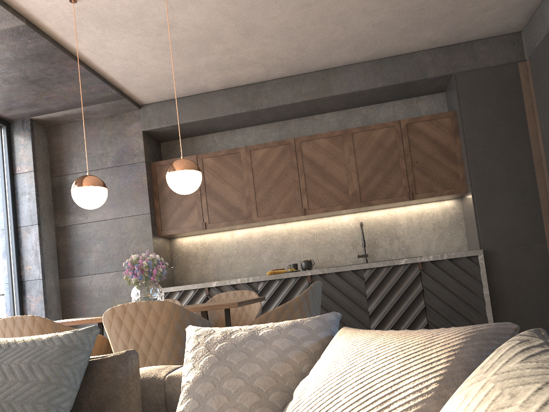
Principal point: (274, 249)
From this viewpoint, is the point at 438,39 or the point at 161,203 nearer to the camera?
the point at 438,39

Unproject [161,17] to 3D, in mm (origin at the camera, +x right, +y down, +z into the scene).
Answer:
(-900, -1844, 3775)

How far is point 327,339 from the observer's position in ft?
4.59

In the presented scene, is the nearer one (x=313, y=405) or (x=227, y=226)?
(x=313, y=405)

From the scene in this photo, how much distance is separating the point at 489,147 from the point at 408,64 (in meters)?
1.18

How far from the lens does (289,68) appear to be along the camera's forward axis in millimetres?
4929

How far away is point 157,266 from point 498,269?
3.28 meters

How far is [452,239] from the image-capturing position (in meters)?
5.16

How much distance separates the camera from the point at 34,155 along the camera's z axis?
527cm

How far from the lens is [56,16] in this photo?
3606 mm

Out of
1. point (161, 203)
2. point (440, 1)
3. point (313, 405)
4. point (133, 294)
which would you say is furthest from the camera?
point (161, 203)

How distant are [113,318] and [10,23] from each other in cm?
265

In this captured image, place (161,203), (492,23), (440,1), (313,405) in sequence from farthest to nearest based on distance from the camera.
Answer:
1. (161,203)
2. (492,23)
3. (440,1)
4. (313,405)

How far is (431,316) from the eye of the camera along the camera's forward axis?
15.2ft

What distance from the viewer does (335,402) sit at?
1033mm

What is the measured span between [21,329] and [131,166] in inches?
130

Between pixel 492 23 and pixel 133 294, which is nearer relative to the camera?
pixel 133 294

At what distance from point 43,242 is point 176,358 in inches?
145

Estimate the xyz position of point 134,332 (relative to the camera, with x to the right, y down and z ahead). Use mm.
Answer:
(-680, 403, 2304)

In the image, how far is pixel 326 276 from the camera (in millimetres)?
4835

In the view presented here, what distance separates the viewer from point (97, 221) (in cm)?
542

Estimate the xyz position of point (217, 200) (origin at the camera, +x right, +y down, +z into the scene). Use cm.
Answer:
(-64, -55, 532)

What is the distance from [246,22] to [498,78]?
256 cm
